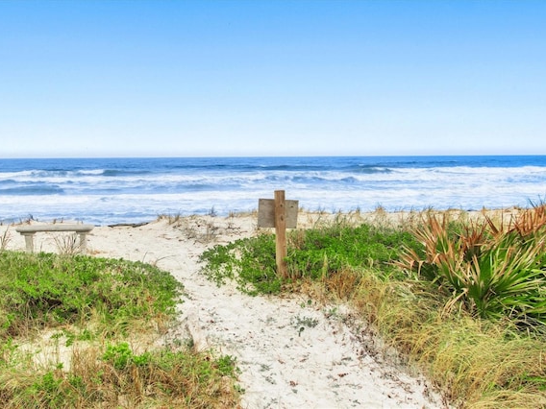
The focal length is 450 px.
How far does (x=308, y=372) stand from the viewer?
4257 mm

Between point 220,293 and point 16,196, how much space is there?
75.9 feet

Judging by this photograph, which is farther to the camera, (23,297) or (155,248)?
(155,248)

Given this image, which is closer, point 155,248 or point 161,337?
point 161,337

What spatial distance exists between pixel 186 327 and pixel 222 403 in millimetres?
1336

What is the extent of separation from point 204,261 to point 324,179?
2887cm

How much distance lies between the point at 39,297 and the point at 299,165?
48936mm

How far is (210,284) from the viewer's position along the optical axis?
22.0 ft

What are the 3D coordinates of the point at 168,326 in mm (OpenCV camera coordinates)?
(-1132, 1330, 4838)

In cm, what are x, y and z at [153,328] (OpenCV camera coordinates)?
(-128, 133, 476)

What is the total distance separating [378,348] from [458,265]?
1.23 meters

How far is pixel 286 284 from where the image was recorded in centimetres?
623

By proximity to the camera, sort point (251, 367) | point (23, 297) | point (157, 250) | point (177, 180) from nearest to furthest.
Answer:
point (251, 367)
point (23, 297)
point (157, 250)
point (177, 180)

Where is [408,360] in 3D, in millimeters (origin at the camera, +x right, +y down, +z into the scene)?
(1337, 1549, 4468)

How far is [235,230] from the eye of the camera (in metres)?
10.3

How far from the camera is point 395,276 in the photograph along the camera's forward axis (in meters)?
5.88

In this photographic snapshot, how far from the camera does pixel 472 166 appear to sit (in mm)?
51043

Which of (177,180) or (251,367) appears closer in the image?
(251,367)

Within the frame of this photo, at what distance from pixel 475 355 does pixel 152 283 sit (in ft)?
12.9

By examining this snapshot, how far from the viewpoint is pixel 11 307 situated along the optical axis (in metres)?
4.97

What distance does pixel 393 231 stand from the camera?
8617 millimetres

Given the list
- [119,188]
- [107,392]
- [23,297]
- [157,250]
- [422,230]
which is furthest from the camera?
[119,188]

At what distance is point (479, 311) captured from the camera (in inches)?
189
